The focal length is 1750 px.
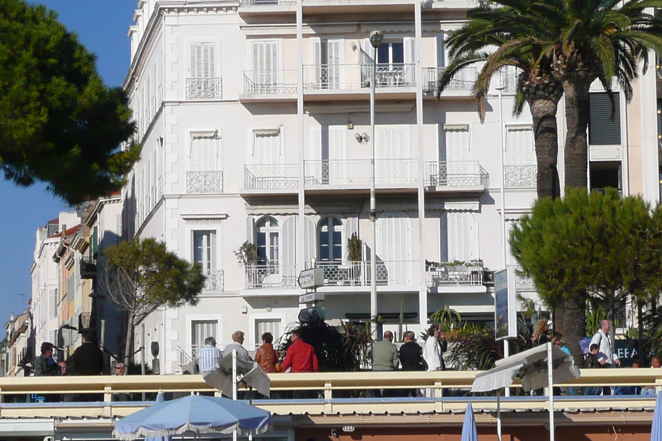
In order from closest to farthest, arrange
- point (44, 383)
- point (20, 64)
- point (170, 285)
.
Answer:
point (44, 383) < point (20, 64) < point (170, 285)

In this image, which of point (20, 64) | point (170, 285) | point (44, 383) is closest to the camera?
point (44, 383)

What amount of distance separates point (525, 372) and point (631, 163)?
2917 cm

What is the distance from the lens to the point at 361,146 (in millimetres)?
51813

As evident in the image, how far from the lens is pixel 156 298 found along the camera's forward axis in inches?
1880

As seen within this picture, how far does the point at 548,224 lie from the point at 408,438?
1454 centimetres

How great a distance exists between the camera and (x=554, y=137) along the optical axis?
38838 millimetres

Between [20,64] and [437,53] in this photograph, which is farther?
[437,53]

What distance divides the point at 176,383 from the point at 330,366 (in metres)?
4.67

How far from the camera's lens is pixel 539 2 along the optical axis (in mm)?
37089

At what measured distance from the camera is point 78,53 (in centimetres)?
3912

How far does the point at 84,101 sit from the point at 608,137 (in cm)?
1940

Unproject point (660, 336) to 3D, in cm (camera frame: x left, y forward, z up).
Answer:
(-703, 3740, -248)

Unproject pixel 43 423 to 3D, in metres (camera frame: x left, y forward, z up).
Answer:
(4.32, 26.20, -3.06)

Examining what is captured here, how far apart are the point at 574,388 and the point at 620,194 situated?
52.7ft

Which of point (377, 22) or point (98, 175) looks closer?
point (98, 175)

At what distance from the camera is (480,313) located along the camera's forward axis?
5037 cm

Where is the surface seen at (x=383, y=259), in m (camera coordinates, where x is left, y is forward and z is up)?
(-1.53, 50.82, -1.12)

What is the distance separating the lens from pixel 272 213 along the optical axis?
51.0 meters

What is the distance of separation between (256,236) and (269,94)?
422cm

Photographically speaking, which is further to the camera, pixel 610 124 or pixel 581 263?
pixel 610 124

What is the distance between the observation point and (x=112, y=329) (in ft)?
210

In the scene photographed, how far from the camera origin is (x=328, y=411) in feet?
88.3
